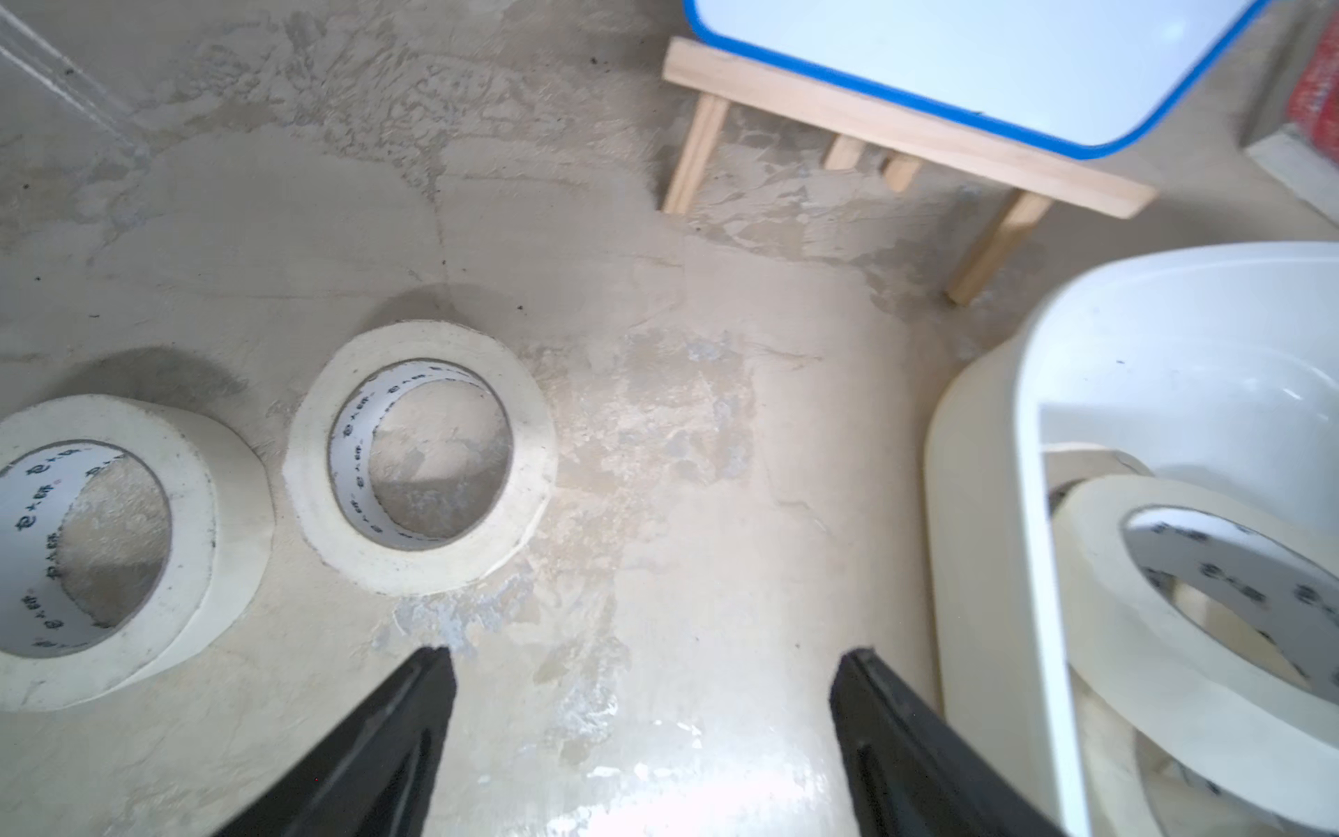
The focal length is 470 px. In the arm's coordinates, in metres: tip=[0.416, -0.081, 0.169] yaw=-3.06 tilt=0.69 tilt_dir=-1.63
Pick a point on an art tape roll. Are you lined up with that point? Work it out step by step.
Art tape roll: pixel (406, 356)
Where the gripper would land if it went straight down: (615, 578)
Gap right in the picture ≈ -0.098 m
Gap up in the picture ≈ 0.095 m
Picture right, in the arm's axes = (cos(yaw), sin(yaw)) = (cos(-3.06), sin(-3.06)) = (-0.997, -0.082)
Picture up, in the arm's axes = (-sin(yaw), cos(yaw)) = (0.082, -0.997)
Move = gap right · picture right + gap up · picture up = -0.098 · (-0.997, -0.082) + 0.095 · (0.082, -0.997) = (0.105, -0.087) m
Target = tip + move = (0.416, -0.081) + (0.105, -0.087) = (0.521, -0.168) m
Distance to move = √(0.105² + (-0.087)²) = 0.136 m
Lined up (within 0.02 m)? 0.136 ≥ 0.02, so no
